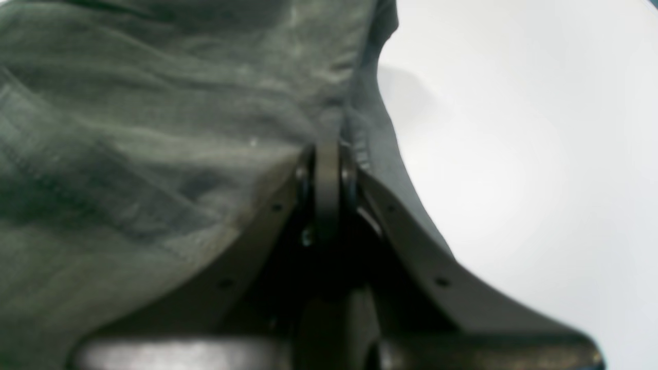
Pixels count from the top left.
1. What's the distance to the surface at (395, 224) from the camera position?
0.076 metres
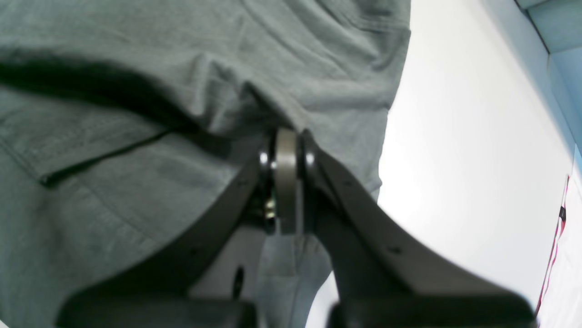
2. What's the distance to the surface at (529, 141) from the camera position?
0.362 metres
